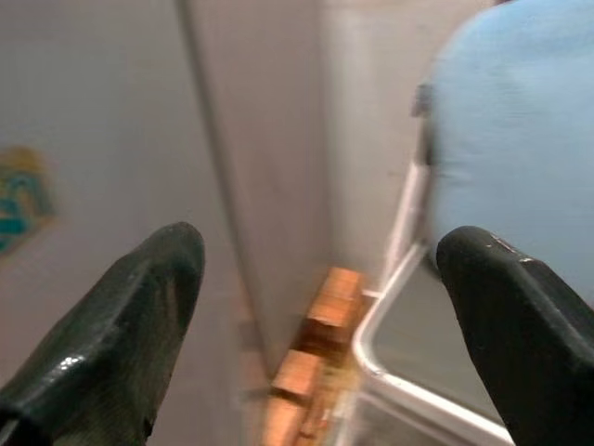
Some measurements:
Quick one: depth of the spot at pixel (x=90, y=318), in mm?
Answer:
61 mm.
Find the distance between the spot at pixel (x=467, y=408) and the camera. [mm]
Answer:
468 mm.
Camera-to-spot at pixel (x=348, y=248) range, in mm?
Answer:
1040 mm.
